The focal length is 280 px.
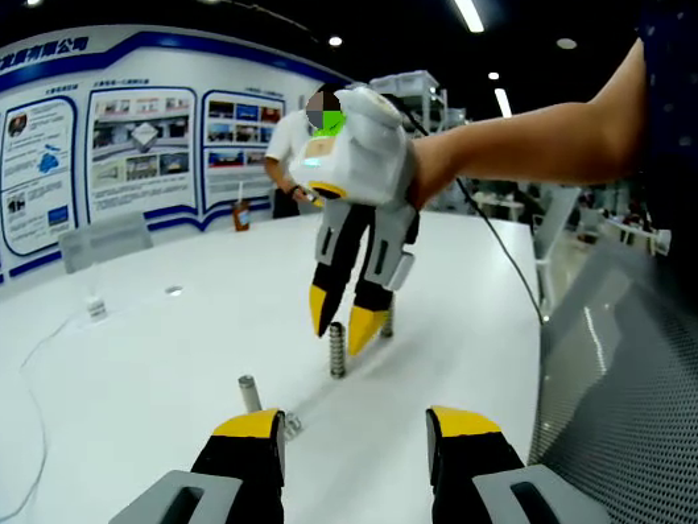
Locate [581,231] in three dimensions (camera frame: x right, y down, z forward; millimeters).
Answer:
(4180, -637, 3749)

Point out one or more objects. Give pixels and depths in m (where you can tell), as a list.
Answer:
- person (288, 168)
- spring (337, 349): 0.247 m
- bare pin (248, 392): 0.163 m

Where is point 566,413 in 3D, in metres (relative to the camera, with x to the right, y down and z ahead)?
(0.217, 0.145, 0.183)

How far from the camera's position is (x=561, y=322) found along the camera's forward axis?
295 mm

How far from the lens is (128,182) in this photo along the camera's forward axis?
1.53 meters

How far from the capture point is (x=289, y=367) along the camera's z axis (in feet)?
0.89

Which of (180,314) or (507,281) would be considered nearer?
(180,314)

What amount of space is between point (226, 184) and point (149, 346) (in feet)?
7.58

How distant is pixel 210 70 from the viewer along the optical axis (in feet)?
5.88

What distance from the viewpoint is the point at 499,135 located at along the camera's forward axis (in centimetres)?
20.6

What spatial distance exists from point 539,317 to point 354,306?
1.075 ft

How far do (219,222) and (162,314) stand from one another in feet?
7.11

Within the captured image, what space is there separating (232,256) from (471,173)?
629mm

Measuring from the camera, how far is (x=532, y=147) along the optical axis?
0.657ft

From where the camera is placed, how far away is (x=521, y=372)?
244 mm

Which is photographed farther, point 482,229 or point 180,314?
point 482,229

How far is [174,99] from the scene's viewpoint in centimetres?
163.9

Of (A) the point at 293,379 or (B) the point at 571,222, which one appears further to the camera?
(B) the point at 571,222
